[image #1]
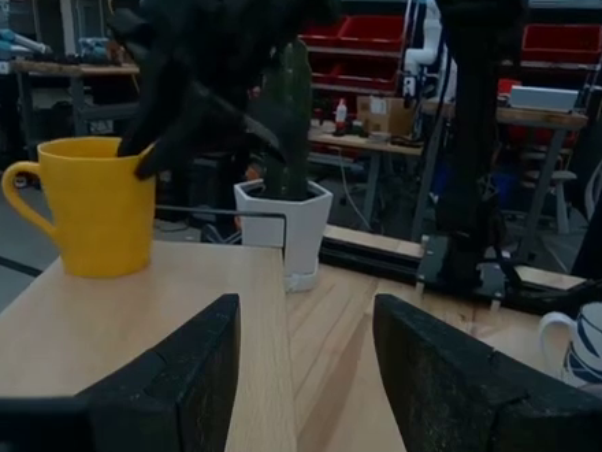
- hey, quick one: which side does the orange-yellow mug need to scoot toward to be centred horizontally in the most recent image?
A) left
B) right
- B
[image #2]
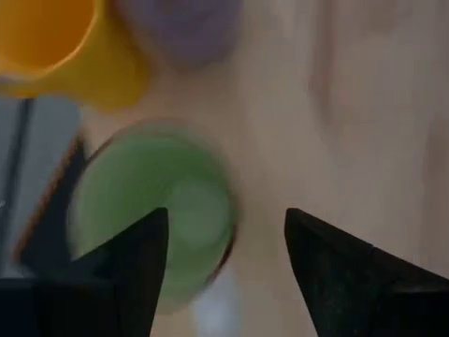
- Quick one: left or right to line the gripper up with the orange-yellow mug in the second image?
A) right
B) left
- B
